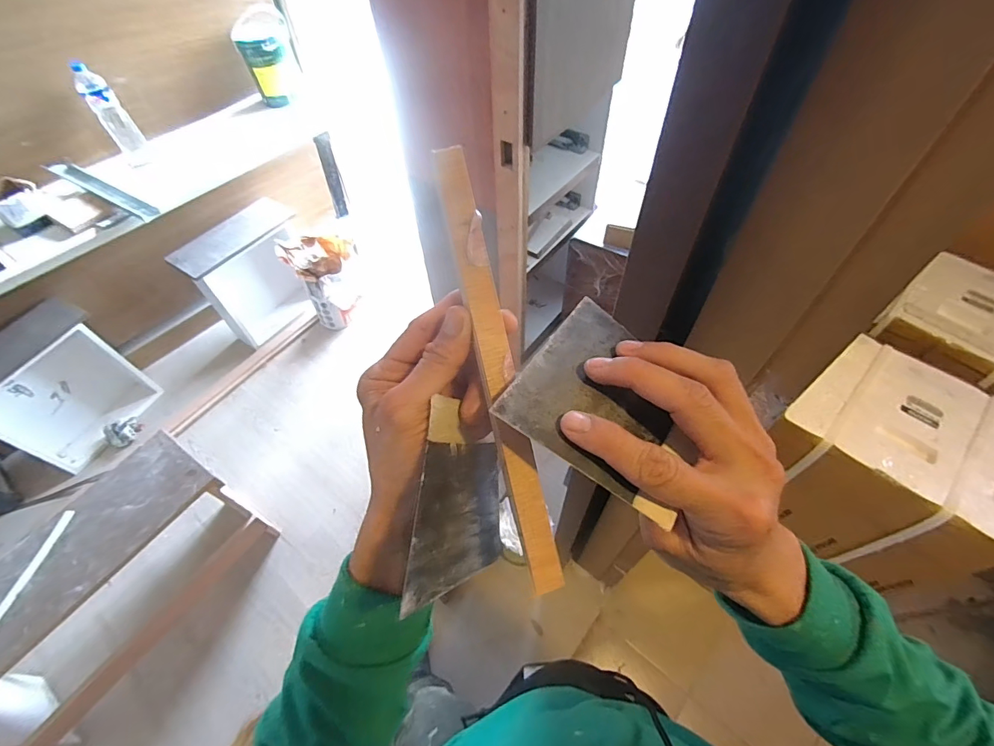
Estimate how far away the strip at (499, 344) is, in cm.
23.1
